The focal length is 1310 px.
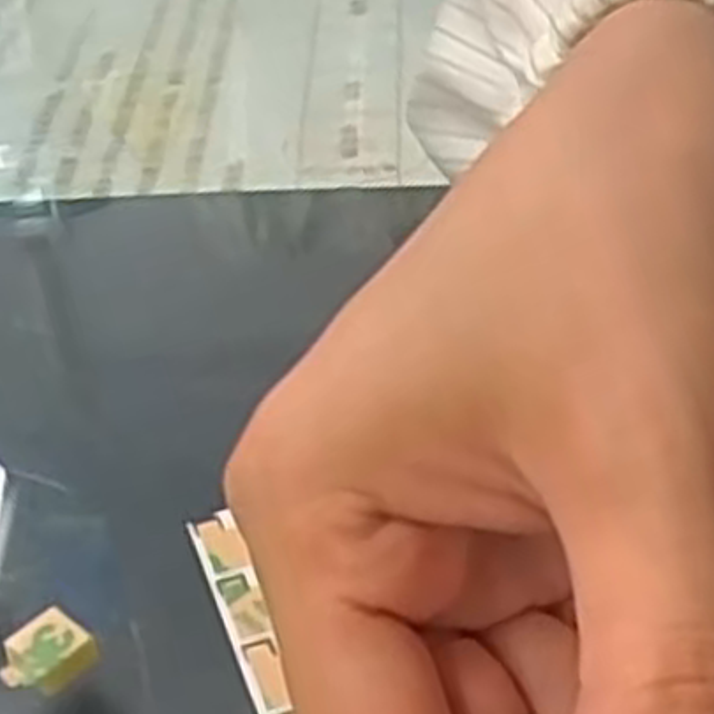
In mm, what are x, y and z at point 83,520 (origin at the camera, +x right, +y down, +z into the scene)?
(-234, 141, 1116)

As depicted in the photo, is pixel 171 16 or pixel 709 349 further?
pixel 171 16

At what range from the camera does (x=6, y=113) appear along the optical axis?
0.350 meters

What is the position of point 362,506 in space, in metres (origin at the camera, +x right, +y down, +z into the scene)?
(0.001, 0.018, 0.159)

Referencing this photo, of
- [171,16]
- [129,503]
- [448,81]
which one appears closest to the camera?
[448,81]

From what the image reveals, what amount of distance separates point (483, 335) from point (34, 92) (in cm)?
23.2

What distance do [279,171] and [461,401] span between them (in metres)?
0.174

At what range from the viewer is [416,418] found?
0.161 metres

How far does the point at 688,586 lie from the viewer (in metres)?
0.148

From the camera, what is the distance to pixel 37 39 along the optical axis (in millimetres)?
377

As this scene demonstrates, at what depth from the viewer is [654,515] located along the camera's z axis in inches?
5.95

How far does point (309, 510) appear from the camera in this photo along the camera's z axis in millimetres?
159

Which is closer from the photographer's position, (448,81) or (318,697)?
(318,697)

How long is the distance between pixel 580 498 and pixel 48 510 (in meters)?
1.009

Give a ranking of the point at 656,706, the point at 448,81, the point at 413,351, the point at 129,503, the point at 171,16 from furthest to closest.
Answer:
1. the point at 129,503
2. the point at 171,16
3. the point at 448,81
4. the point at 413,351
5. the point at 656,706

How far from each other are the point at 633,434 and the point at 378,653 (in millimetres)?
40

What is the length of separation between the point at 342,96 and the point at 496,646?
20.8 cm

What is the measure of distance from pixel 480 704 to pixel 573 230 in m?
0.063

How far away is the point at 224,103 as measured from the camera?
0.356 meters

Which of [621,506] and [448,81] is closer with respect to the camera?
[621,506]

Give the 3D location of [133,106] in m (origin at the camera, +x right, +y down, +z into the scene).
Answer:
(-0.060, -0.067, 0.354)

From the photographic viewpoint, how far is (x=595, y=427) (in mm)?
155

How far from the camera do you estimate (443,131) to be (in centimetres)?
27.0
